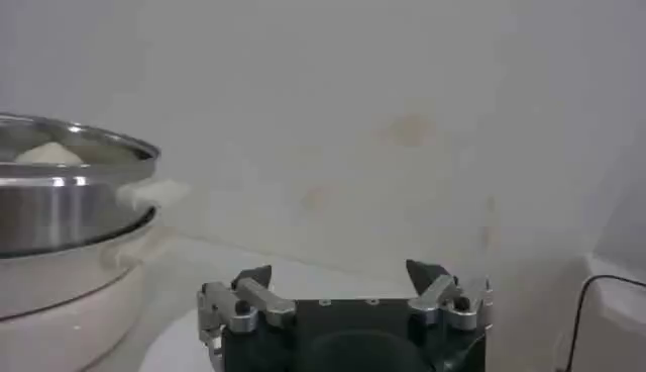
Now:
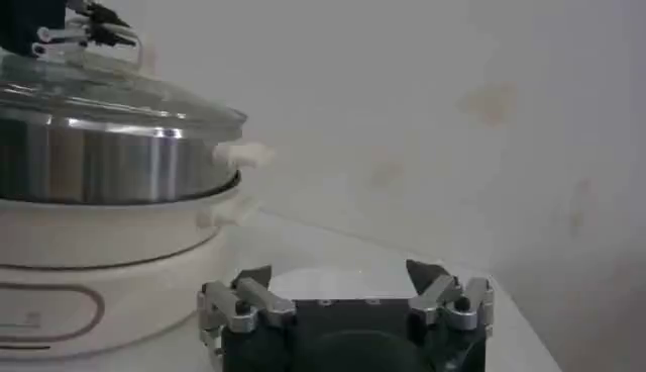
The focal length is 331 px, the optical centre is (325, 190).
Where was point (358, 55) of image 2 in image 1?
[285, 85]
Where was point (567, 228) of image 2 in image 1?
[479, 241]
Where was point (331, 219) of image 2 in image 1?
[266, 242]
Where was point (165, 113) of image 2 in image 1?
[63, 164]
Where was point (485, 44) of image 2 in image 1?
[398, 78]
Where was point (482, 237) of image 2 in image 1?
[407, 252]
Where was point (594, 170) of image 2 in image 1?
[496, 188]
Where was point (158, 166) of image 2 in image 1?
[59, 214]
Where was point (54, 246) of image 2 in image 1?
out of view
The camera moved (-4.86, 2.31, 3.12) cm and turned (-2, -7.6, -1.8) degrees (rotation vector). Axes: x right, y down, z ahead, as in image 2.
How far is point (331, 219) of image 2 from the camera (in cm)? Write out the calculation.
Same point in image 1: (266, 242)
Lens distortion: small
With the camera's turn undone = (266, 242) rotated by (2, 7.6, 1.8) degrees = (309, 228)
Shift in x = 309 - 331 = -22 px
Pixels from centre = 309 - 325 = -16 px
Depth = (focal length * move right - pixels from centre * move ahead) / shift = (331 * (-4.86) - (-16) * 3.12) / (-22) = (-1608.66 - (-49.92)) / (-22) = -1558.74 / (-22) = 70.9 cm
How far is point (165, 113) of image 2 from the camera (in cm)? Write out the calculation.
Same point in image 1: (63, 164)
Lens distortion: small
With the camera's turn undone = (63, 164) rotated by (2, 7.6, 1.8) degrees = (128, 148)
Shift in x = 128 - 165 = -37 px
Pixels from centre = 128 - 325 = -197 px
Depth = (focal length * move right - pixels from centre * move ahead) / shift = (331 * (-4.86) - (-197) * 3.12) / (-37) = (-1608.66 - (-614.64)) / (-37) = -994.02 / (-37) = 26.9 cm
